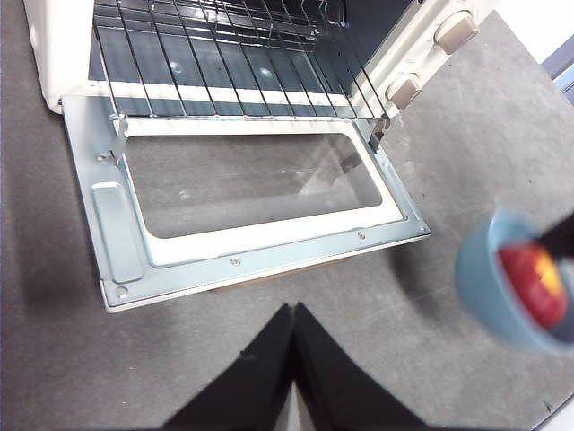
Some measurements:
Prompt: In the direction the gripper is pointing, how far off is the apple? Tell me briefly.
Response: The apple: 18.7 cm.

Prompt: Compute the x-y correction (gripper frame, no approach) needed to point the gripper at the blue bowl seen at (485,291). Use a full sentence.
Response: Move the gripper 14.5 cm to the right and 9.2 cm down.

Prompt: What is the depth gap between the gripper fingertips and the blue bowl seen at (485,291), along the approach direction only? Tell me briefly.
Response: The blue bowl: 16.8 cm.

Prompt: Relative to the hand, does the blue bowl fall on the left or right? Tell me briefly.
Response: Easy: right.

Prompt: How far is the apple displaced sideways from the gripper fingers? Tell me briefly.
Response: About 18.7 cm to the right.

